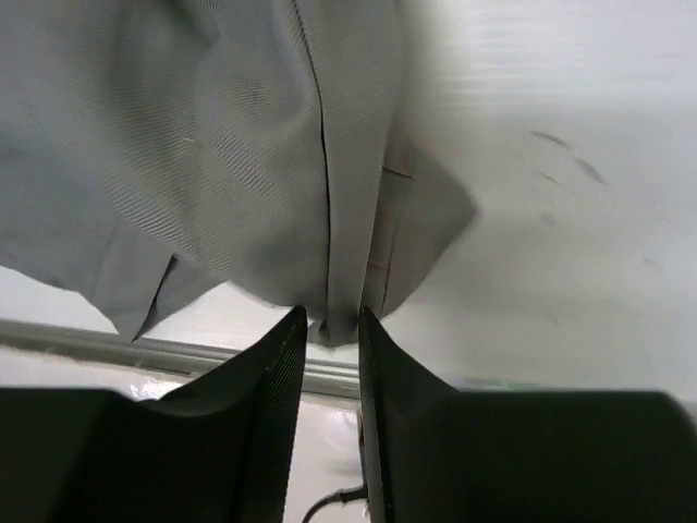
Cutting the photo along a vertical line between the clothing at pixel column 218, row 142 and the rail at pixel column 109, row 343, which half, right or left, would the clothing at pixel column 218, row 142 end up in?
right

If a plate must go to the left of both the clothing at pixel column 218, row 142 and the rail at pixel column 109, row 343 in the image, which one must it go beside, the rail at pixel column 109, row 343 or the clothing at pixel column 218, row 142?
the rail

